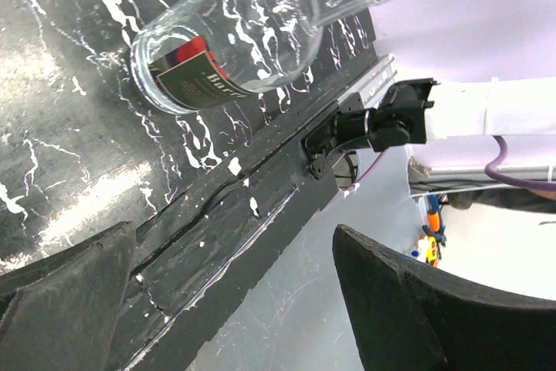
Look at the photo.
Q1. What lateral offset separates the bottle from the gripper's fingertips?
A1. left by 0.8 cm

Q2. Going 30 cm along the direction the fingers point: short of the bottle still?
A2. no

